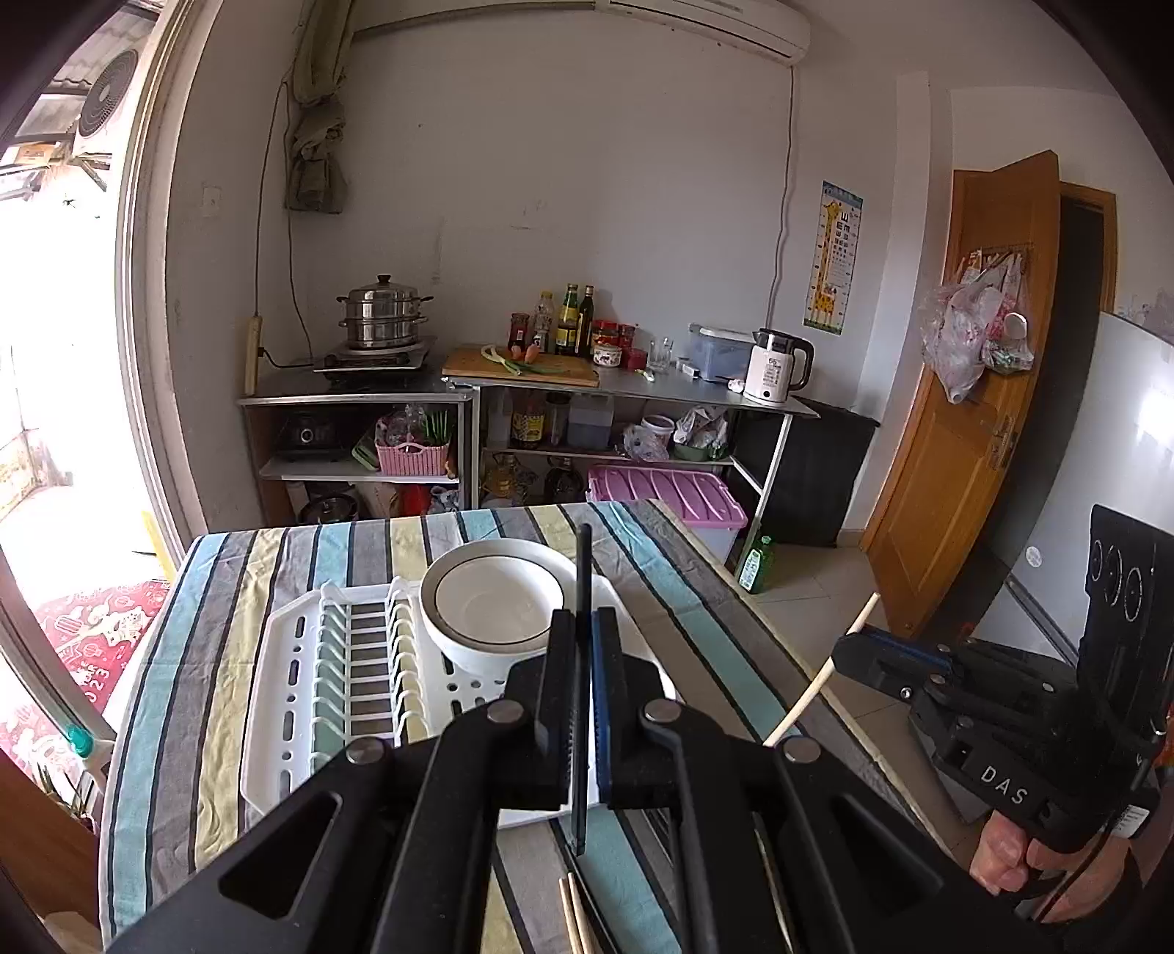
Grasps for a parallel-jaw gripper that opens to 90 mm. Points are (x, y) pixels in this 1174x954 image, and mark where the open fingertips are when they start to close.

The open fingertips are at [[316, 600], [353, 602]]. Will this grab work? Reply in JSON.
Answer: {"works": true}

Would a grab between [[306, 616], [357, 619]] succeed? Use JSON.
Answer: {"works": true}

